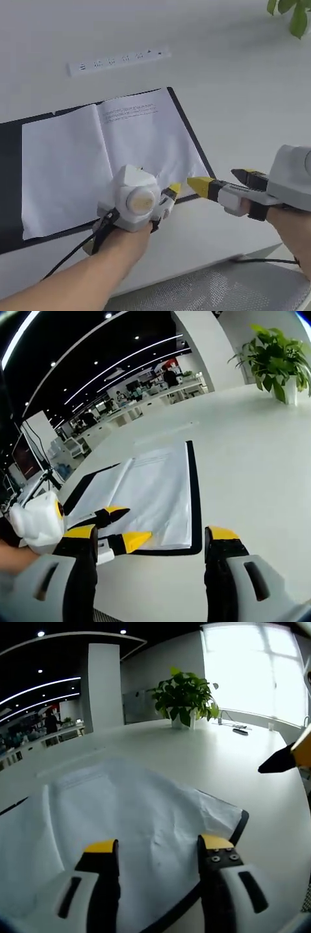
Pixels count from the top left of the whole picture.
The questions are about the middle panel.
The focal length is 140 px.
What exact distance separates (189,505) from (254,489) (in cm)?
11.6

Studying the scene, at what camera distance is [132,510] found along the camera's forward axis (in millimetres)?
253

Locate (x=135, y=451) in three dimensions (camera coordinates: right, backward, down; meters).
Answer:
(-0.075, -0.517, -0.056)

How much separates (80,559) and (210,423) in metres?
0.50

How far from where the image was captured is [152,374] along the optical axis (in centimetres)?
426.5

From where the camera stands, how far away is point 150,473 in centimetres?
33.4

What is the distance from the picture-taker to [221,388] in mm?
2130

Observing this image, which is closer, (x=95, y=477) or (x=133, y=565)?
(x=133, y=565)

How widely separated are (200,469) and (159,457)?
130 mm

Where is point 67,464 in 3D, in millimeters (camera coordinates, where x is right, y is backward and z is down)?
(-2410, -3210, -75)

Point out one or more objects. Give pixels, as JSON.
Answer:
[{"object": "potted plant", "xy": [272, 355]}]

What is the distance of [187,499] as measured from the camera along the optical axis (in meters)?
0.22

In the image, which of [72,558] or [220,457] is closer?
[72,558]

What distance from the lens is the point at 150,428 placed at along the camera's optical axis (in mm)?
696

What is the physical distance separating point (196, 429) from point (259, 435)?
227mm

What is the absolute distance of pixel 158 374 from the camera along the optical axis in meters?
4.26

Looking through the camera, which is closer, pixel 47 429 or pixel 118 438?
pixel 118 438

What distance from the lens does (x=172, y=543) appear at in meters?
0.16
